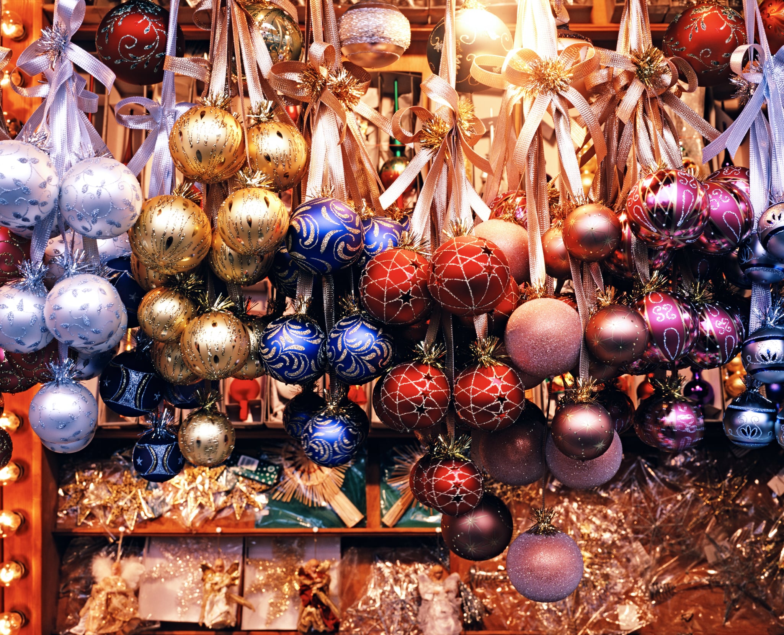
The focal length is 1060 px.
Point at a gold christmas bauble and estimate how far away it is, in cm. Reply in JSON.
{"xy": [208, 143], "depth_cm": 103.6}
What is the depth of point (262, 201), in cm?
102.8
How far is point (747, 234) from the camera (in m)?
1.08
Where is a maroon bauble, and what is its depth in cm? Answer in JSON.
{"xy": [667, 209], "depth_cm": 101.9}
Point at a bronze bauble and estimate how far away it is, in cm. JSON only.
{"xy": [171, 234], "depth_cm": 102.9}
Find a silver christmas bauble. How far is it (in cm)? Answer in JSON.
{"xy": [100, 197], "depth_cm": 101.3}
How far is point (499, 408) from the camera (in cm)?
104.3
